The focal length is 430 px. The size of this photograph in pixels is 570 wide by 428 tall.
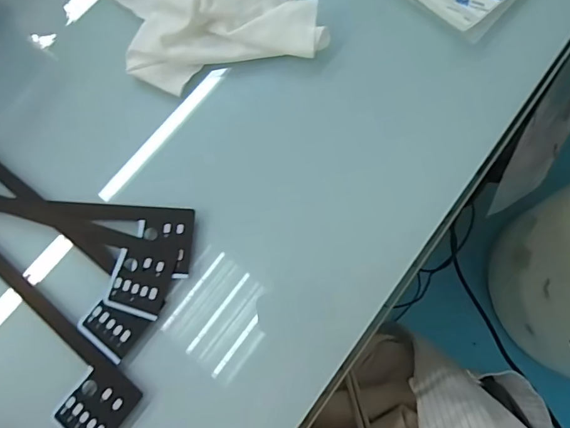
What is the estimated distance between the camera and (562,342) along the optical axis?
2.467ft

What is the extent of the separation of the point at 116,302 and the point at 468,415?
25.6cm

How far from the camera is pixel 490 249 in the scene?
0.987m

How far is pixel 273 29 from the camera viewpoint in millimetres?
302

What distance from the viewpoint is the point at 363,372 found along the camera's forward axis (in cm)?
39.6

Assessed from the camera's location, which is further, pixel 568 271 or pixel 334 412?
pixel 568 271

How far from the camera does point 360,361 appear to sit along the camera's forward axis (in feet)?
1.325

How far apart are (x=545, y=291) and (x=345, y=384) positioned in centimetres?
53.3

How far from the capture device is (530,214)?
2.913ft

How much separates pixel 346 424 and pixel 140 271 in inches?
8.46

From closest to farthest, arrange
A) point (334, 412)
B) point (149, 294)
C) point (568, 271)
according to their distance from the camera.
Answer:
point (149, 294) < point (334, 412) < point (568, 271)

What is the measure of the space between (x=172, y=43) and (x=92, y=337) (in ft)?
0.669

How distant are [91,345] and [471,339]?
0.671 metres

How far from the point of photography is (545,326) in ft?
2.565

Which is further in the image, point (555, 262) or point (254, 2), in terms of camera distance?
point (555, 262)

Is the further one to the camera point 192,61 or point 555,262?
point 555,262

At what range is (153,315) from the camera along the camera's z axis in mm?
266

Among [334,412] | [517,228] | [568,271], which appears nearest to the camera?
[334,412]

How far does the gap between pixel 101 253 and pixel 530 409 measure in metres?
0.426

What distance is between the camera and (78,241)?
0.275 meters

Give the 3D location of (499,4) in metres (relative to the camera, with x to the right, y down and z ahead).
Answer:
(0.160, -0.157, 0.316)

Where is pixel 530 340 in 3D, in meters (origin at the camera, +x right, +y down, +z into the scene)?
(0.470, 0.239, 0.870)

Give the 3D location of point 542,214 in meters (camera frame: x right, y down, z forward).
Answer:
(0.482, -0.003, 0.829)
